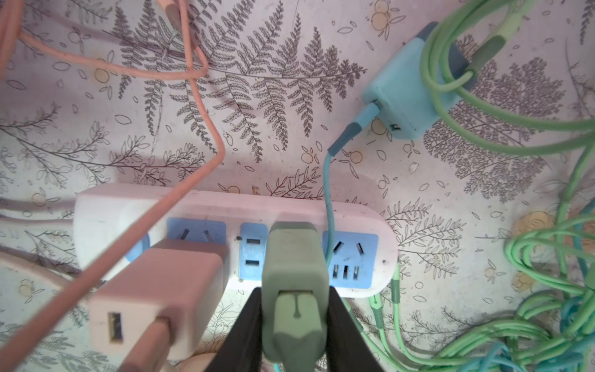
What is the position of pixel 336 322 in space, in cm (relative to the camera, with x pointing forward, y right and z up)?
(7.1, 1.5, -4.5)

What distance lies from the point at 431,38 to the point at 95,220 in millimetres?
200

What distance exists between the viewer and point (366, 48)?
13.3 centimetres

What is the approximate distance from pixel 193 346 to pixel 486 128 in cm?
20.6

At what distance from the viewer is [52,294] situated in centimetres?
15.8

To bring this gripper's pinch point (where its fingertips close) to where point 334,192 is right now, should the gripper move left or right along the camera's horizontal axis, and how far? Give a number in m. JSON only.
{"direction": "right", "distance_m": 0.030}

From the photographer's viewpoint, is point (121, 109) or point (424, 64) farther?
point (121, 109)

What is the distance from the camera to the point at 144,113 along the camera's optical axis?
13.6 centimetres

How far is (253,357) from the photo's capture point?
7.5cm

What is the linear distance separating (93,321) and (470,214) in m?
0.22

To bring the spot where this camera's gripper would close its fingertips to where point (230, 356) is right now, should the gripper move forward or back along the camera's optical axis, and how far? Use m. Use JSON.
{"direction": "back", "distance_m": 0.035}

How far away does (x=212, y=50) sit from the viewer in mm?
131

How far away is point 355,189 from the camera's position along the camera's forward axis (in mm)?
149

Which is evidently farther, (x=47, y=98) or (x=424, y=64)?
(x=47, y=98)

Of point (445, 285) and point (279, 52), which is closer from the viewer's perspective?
point (279, 52)

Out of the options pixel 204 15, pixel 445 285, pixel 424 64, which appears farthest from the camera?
pixel 445 285

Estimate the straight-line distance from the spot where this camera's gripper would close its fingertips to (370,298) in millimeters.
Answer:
93

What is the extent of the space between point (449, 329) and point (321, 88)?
0.20 metres

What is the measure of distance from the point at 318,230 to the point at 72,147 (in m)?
0.17

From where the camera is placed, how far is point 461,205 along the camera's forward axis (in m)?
0.15

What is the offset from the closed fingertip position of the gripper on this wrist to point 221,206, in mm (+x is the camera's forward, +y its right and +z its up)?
(27, -41, 37)

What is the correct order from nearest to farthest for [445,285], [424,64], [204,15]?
[424,64] < [204,15] < [445,285]

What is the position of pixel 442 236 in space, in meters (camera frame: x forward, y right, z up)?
(0.156, 0.111, -0.038)

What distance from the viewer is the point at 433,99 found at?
0.11 m

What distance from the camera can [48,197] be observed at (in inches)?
5.67

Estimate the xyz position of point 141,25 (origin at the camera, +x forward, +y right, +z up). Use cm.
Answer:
(12.8, -9.4, 8.9)

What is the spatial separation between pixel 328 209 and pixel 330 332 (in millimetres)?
58
